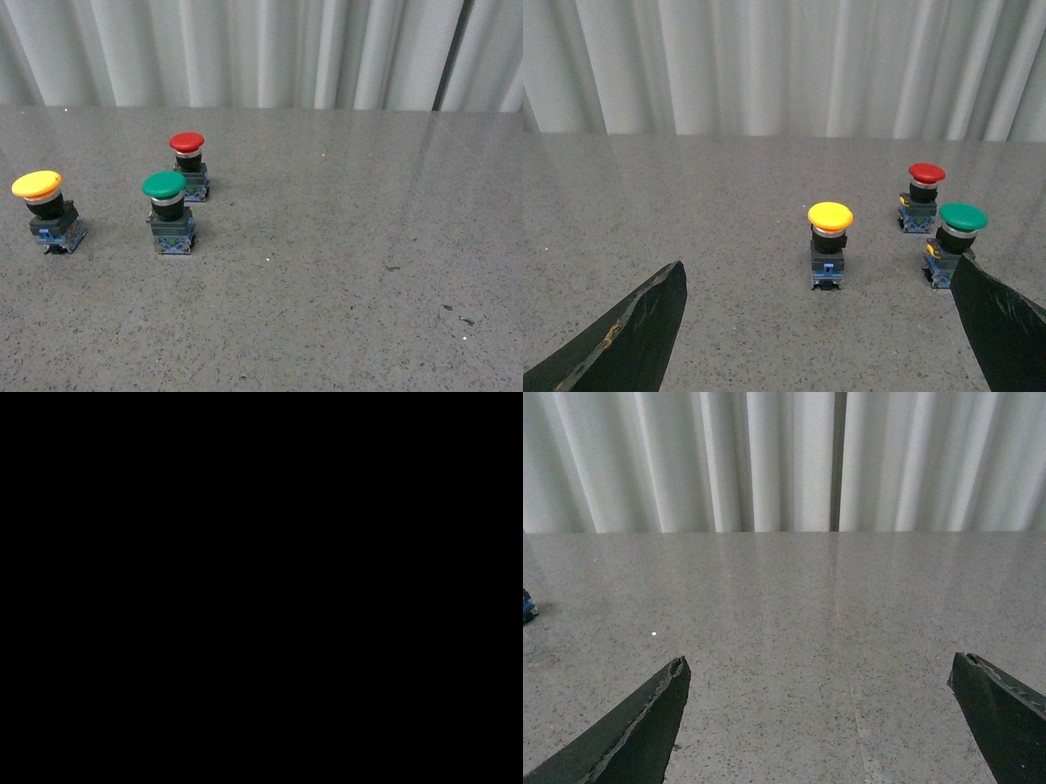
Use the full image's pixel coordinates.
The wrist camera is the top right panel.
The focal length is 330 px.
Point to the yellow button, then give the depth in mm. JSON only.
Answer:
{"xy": [831, 242], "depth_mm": 276}

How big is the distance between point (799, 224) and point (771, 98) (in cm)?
35.1

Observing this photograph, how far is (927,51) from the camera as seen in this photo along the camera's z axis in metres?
0.60

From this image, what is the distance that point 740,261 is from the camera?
334 millimetres

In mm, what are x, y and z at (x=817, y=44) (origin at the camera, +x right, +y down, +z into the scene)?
(62, -293, 608)

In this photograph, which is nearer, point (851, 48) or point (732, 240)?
point (732, 240)

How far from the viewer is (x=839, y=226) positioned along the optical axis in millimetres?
263

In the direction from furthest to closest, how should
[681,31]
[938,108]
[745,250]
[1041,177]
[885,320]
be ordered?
[938,108]
[681,31]
[1041,177]
[745,250]
[885,320]

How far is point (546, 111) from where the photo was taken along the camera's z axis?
67.3 centimetres

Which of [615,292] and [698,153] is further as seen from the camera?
[698,153]

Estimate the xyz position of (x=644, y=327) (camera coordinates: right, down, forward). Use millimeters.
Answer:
(-32, 29, 75)

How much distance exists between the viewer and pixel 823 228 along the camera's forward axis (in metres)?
0.27

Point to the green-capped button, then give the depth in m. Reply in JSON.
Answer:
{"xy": [956, 240], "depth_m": 0.277}

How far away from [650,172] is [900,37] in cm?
50.7

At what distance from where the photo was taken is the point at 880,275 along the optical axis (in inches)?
12.55

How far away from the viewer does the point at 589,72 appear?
64.9 cm

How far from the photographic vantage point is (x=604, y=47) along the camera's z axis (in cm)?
60.9

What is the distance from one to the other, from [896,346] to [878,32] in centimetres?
55.7

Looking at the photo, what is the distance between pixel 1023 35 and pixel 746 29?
1.636 ft
